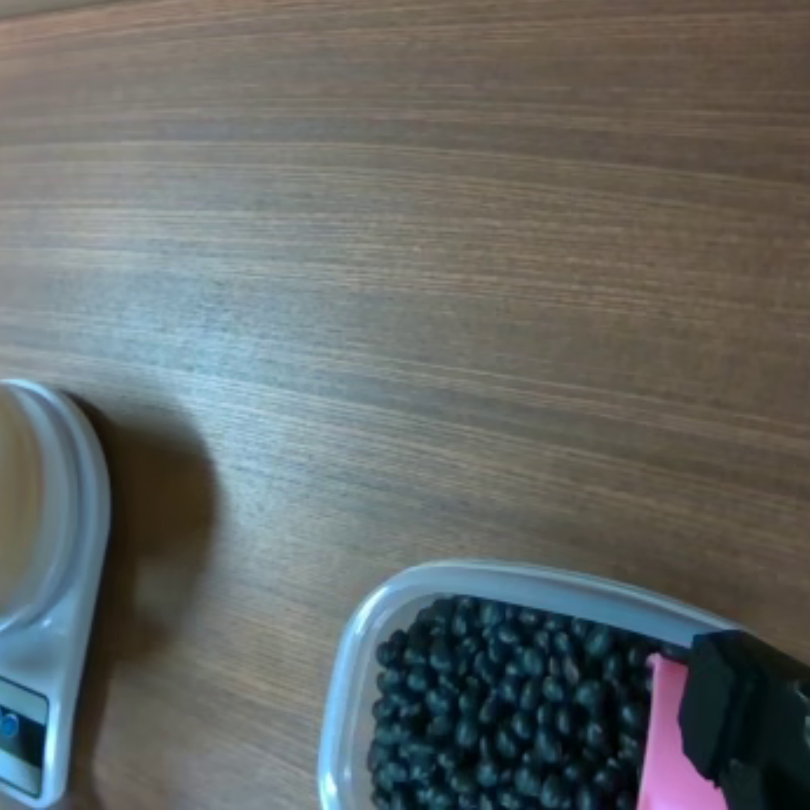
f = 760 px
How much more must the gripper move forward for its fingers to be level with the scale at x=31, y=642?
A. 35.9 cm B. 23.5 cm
B. 23.5 cm
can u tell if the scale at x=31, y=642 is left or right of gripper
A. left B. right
A. left
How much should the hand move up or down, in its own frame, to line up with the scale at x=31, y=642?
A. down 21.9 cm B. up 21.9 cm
A. down 21.9 cm
